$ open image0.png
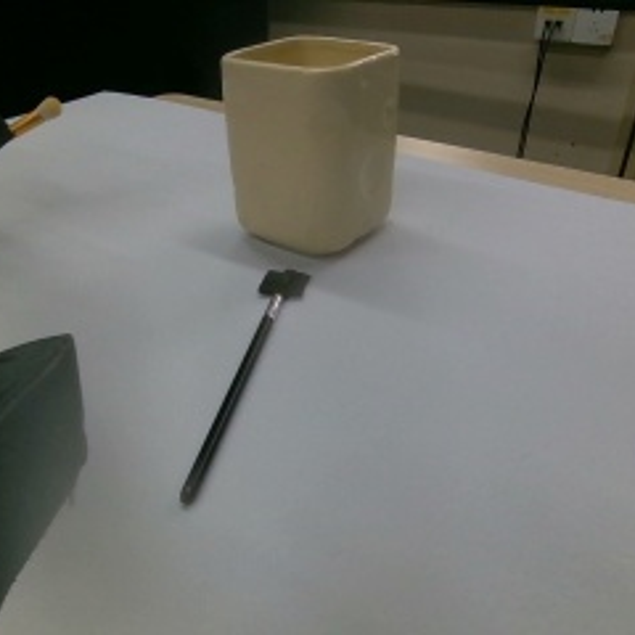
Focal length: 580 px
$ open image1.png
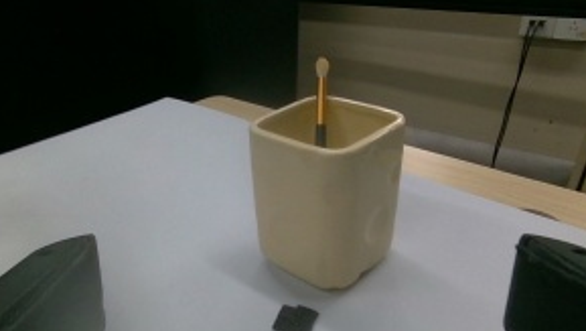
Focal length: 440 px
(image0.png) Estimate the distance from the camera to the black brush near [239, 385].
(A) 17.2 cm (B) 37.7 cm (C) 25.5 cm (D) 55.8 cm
(C)
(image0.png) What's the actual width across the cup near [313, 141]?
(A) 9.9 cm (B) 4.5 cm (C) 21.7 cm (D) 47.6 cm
(A)
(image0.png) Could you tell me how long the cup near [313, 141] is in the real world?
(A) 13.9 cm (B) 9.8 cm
(A)
